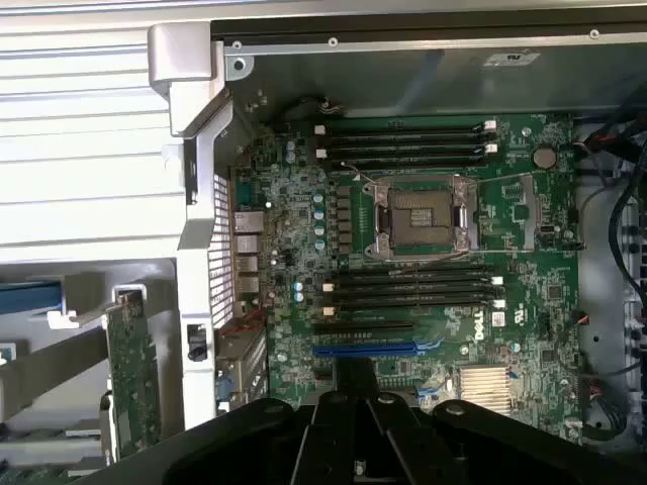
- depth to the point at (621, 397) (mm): 362
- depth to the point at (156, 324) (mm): 375
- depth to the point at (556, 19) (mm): 213
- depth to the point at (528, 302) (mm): 359
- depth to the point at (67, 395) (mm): 372
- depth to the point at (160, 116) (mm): 382
